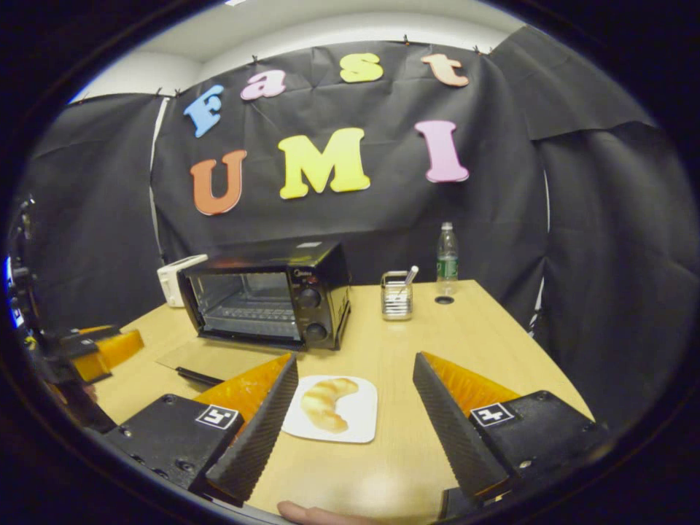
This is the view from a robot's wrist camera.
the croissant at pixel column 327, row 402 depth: 26.6 centimetres
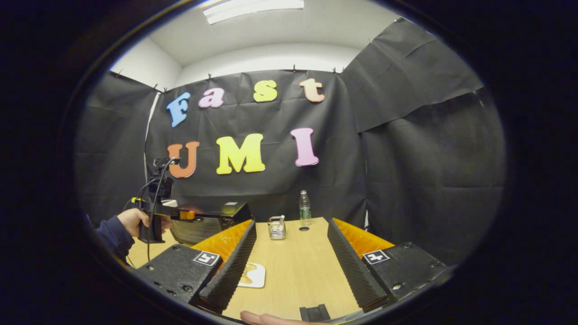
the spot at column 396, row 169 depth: 67.2 centimetres
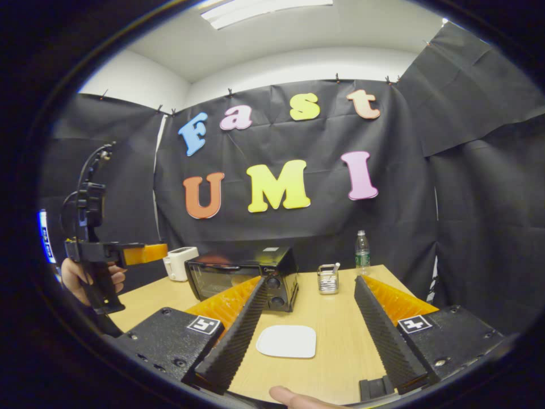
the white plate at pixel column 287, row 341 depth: 32.4 centimetres
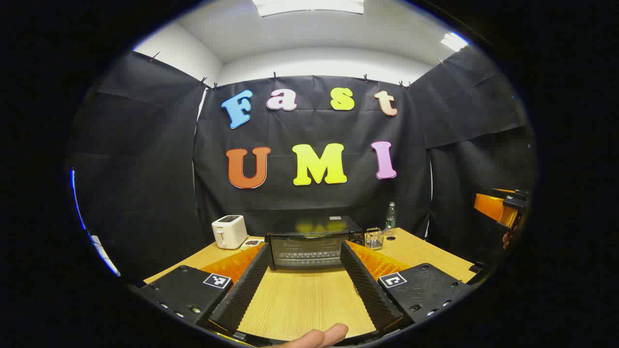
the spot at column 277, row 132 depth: 104.6 centimetres
